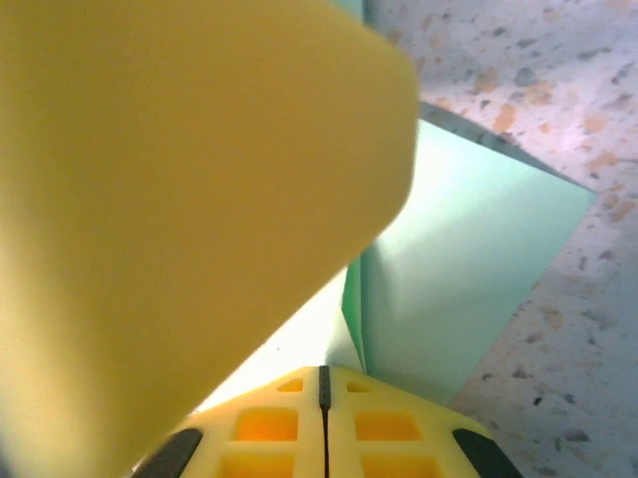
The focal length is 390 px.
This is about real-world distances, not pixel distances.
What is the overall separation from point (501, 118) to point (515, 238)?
20 millimetres

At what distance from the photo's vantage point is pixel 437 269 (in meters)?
0.077

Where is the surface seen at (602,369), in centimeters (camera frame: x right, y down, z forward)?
(4.5, 2.0, 6.1)

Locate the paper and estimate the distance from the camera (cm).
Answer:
[459, 270], 7.4 cm

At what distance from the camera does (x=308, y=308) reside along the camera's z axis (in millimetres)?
101

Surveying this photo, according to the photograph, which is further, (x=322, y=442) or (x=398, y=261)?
(x=398, y=261)

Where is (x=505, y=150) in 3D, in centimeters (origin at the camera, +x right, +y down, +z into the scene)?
(3.1, -1.5, 6.5)

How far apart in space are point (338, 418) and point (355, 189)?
0.047m

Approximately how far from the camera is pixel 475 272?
7.2 cm

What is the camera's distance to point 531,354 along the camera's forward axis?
68mm

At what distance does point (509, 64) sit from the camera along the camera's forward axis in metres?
0.062

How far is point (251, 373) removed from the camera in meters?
0.121

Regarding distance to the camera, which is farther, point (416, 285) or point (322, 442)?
point (416, 285)

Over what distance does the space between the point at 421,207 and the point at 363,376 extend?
0.037m

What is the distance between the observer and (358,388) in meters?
0.079

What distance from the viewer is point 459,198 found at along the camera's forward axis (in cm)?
7.1
